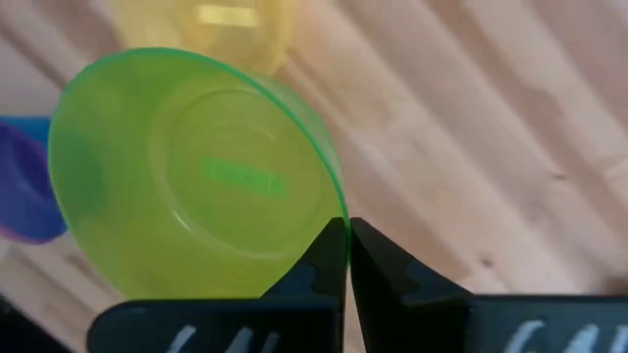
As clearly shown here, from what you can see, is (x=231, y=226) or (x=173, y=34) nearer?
(x=231, y=226)

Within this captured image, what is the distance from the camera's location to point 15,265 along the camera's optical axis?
0.392 meters

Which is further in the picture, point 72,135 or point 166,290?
point 166,290

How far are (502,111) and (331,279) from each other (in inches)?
8.75

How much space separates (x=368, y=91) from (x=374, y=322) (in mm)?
196

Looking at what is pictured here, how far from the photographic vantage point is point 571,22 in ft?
0.669

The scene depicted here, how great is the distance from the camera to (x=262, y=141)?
0.136 metres

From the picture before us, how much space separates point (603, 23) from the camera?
0.660 feet

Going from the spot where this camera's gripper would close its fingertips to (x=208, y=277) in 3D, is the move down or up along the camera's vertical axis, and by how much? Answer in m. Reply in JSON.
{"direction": "down", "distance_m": 0.028}

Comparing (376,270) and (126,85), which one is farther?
(126,85)

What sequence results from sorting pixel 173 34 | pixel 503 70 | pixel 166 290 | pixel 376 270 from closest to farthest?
pixel 376 270 → pixel 166 290 → pixel 503 70 → pixel 173 34

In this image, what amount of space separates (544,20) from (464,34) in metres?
0.049

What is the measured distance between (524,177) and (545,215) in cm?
3.8

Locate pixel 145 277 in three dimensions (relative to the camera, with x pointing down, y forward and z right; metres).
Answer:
(0.044, 0.140, -0.077)

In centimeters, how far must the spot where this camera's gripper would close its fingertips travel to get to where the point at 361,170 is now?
16.1

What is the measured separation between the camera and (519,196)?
25.2 cm

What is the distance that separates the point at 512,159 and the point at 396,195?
0.300 ft

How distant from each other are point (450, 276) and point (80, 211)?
280 mm

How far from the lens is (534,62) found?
0.216m

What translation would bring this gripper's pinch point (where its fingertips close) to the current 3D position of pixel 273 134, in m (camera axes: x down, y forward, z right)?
(-0.036, 0.025, -0.030)

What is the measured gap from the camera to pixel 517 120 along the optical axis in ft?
0.758

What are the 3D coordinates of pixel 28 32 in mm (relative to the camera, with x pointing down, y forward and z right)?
(-124, 273, -251)

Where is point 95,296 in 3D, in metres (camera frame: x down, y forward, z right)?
(0.145, 0.382, -0.271)

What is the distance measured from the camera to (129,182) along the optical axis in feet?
0.457

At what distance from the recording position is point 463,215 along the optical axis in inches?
10.45

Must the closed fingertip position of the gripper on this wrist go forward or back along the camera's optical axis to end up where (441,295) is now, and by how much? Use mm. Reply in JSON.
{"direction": "back", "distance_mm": 52}

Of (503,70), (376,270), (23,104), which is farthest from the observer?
(23,104)
